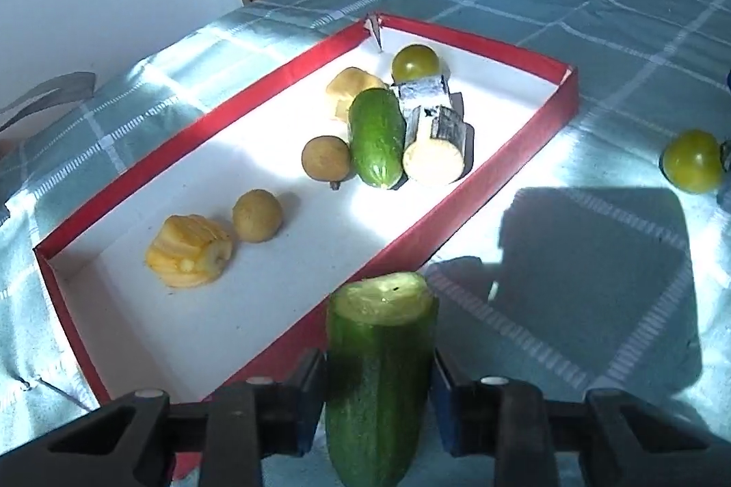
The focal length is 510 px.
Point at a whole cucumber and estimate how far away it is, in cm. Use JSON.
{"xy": [378, 128], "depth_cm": 27.9}
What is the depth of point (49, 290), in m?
0.24
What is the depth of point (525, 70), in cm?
31.5
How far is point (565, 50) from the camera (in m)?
0.37
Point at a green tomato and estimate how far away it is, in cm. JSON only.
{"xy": [416, 61], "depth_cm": 32.9}
